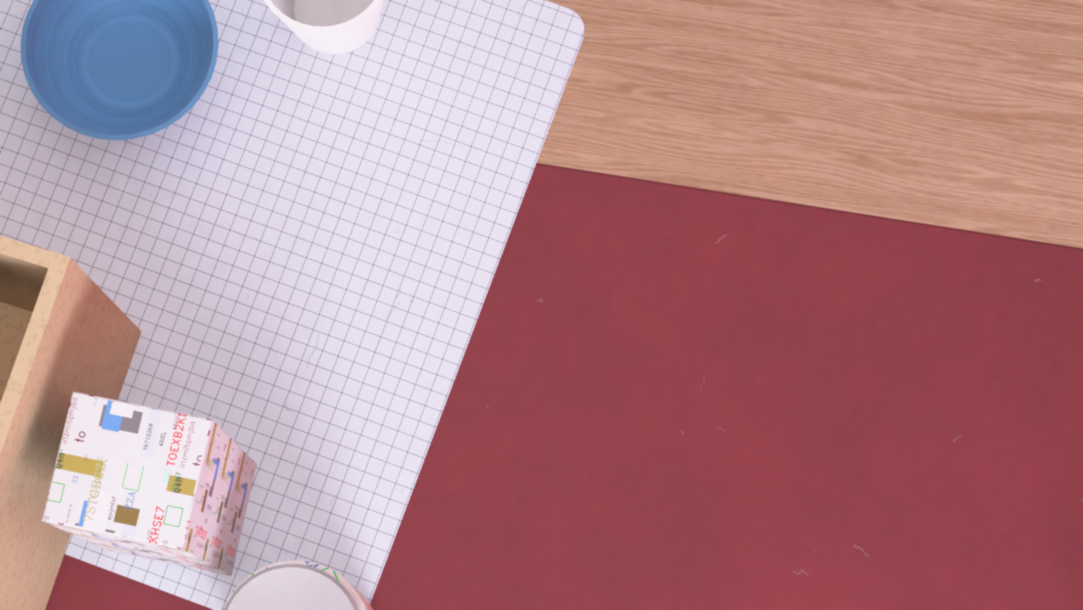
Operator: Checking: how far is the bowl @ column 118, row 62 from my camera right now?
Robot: 1.44 m
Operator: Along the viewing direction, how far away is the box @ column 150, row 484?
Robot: 1.20 m
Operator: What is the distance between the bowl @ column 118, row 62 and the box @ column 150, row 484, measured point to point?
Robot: 0.34 m
